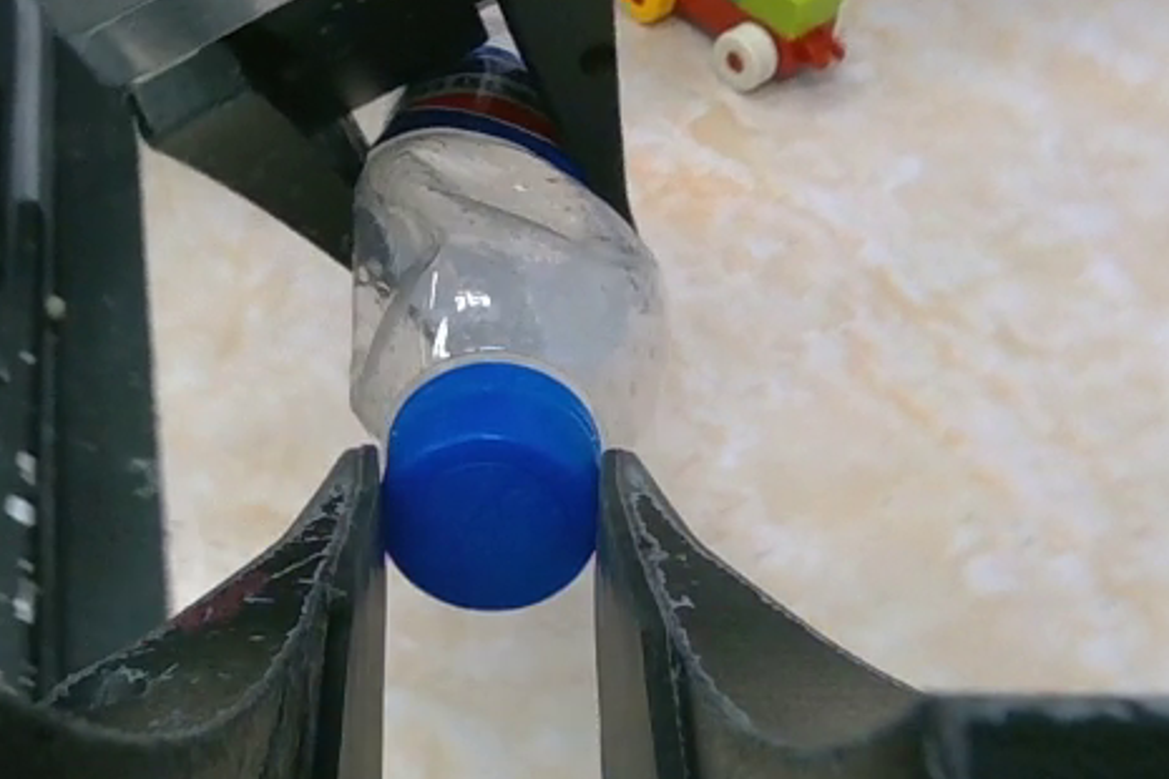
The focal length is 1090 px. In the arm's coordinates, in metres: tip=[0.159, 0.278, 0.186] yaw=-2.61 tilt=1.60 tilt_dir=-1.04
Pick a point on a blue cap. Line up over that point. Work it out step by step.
Blue cap: pixel (488, 476)
Where the gripper would land: (502, 481)
Gap right in the image ~ -0.002 m
Gap up in the image ~ -0.005 m
Image right, in the arm's axes = (cos(yaw), sin(yaw)) = (cos(-2.61), sin(-2.61)) = (-0.862, -0.507)
Image up, in the arm's axes = (-sin(yaw), cos(yaw)) = (0.507, -0.862)
Move = gap right * image right + gap up * image up = -0.002 * (-0.862, -0.507) + (-0.005) * (0.507, -0.862) = (-0.001, 0.005) m
Target = tip + move = (0.159, 0.278) + (-0.001, 0.005) = (0.158, 0.283) m
Length of the move = sqrt((-0.001)**2 + 0.005**2) = 0.005 m
Lined up to begin with (within 0.02 m)? 0.005 < 0.02, so yes
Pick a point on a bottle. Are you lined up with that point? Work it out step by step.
Bottle: pixel (504, 267)
Where the gripper would land: (502, 481)
Gap right in the image ~ -0.001 m
Gap up in the image ~ 0.042 m
Image right, in the arm's axes = (cos(yaw), sin(yaw)) = (cos(-2.61), sin(-2.61)) = (-0.862, -0.507)
Image up, in the arm's axes = (-sin(yaw), cos(yaw)) = (0.507, -0.862)
Move = gap right * image right + gap up * image up = -0.001 * (-0.862, -0.507) + 0.042 * (0.507, -0.862) = (0.022, -0.036) m
Target = tip + move = (0.159, 0.278) + (0.022, -0.036) = (0.181, 0.242) m
Length of the move = sqrt(0.022**2 + (-0.036)**2) = 0.042 m
Lined up (within 0.02 m)? 0.042 >= 0.02, so no
